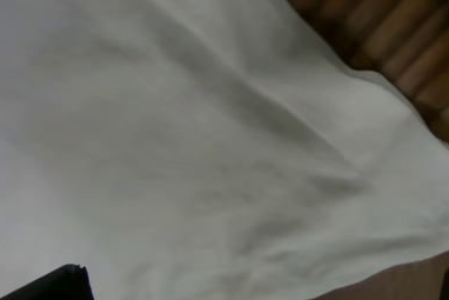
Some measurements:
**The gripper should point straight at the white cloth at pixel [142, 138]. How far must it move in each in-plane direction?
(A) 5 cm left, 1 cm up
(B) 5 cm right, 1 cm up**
A

